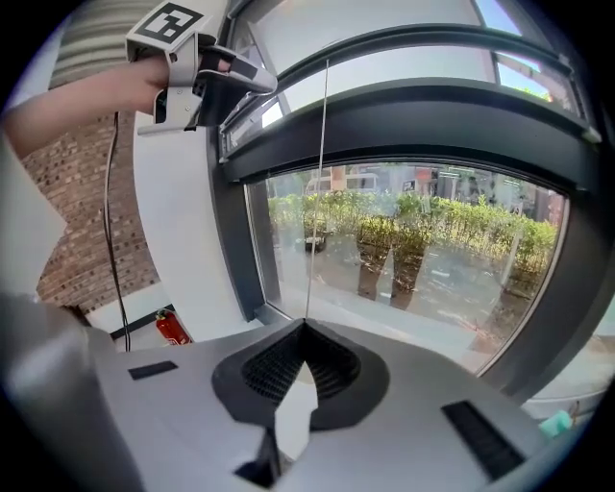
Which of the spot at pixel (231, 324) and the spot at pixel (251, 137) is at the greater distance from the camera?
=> the spot at pixel (231, 324)
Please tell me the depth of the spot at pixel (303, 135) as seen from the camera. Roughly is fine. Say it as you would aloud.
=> nine inches
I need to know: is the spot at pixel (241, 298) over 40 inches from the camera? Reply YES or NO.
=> NO
